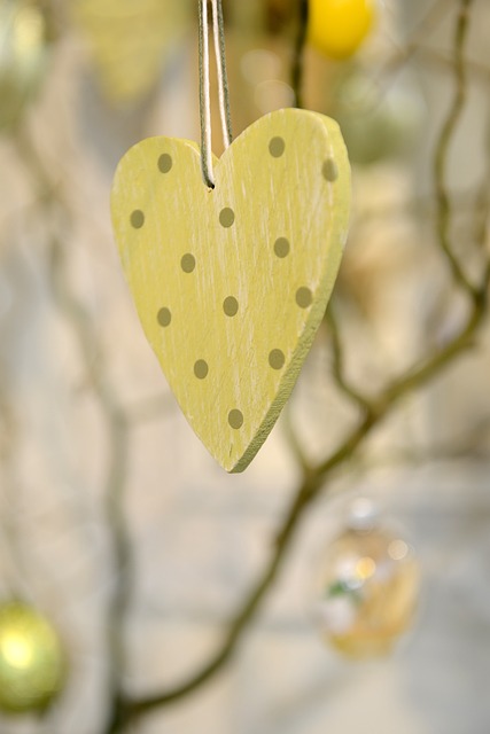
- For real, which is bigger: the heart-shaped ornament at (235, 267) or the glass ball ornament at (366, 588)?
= heart-shaped ornament
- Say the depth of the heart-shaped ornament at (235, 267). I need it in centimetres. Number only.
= 37.9
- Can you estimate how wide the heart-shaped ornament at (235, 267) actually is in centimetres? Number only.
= 5.2
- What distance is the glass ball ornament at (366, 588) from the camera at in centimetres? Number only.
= 59.8
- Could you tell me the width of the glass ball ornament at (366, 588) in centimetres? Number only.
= 3.9
